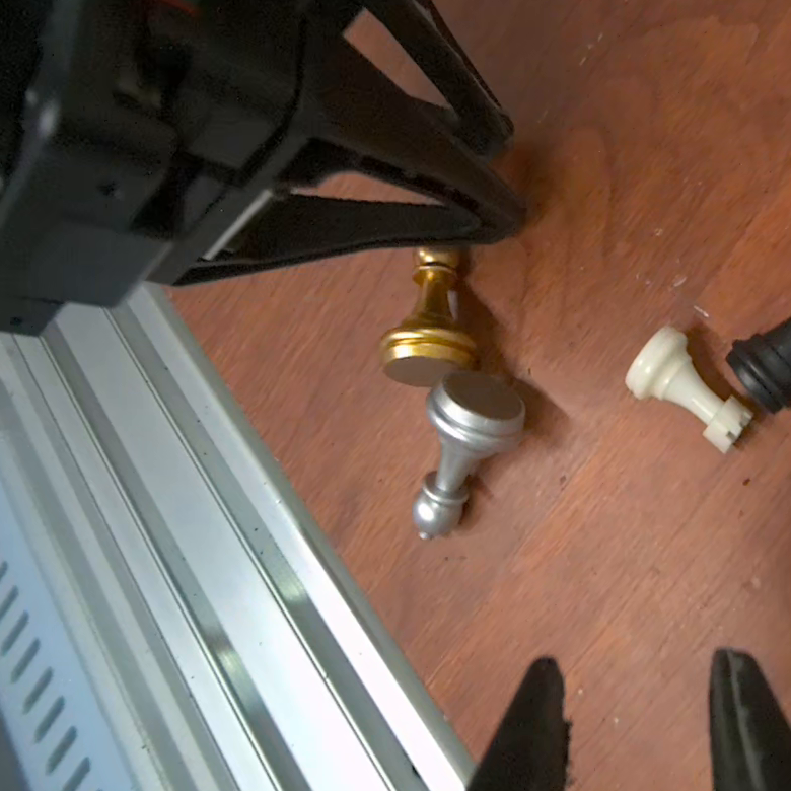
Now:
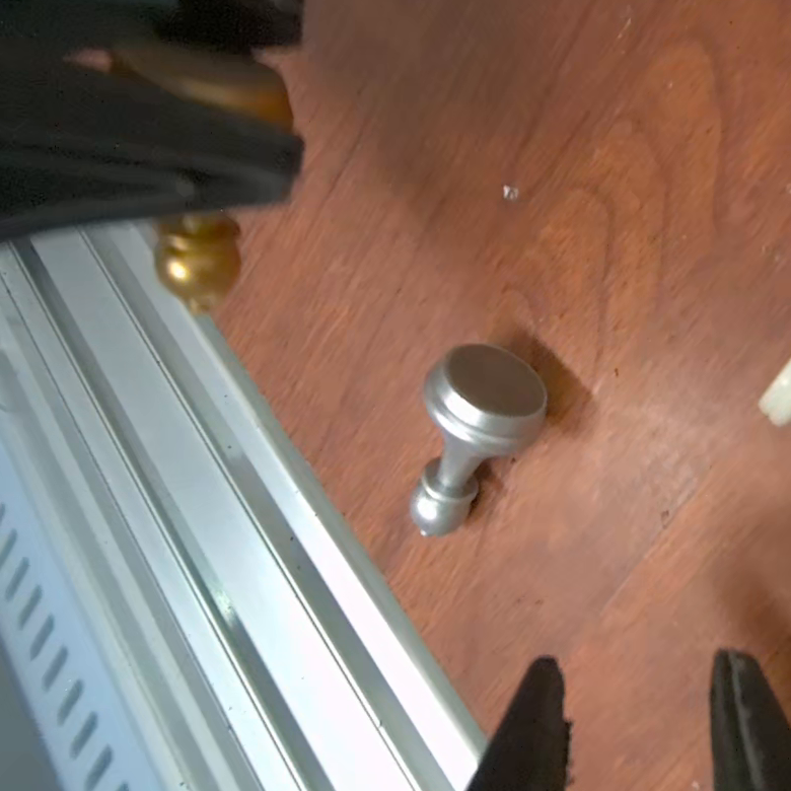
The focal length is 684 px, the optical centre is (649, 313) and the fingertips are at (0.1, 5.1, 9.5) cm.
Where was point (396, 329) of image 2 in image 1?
[356, 345]
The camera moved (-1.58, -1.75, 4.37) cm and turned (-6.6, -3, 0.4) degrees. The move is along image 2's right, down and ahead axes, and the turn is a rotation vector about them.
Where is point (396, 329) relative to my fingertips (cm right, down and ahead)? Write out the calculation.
Same point in image 1: (356, 345)
Lens distortion: small
With the camera's turn undone = (356, 345) rotated by (6.6, 3, -0.4) degrees = (397, 268)
Shift in y = 268 - 329 = -61 px
Pixels from centre = 268 - 313 = -45 px
Depth = (focal length · move down - pixels from centre · move ahead) / shift = (684 · (-1.75) - (-45) · 4.37) / (-61) = (-1197 - (-196.65)) / (-61) = -1000.35 / (-61) = 16.4 cm
Right of the camera = (x - centre x) · depth / focal length = (396 - 649) · 16.4 / 684 = -6.1 cm
Down from the camera = (y - centre y) · depth / focal length = (329 - 313) · 16.4 / 684 = 0.4 cm
Offset = (right, down, depth) - fingertips = (-6.1, 0.4, 16.4) - (0.1, 5.1, 9.5) = (-6.2, -4.7, 6.9) cm
Between the fingers? no
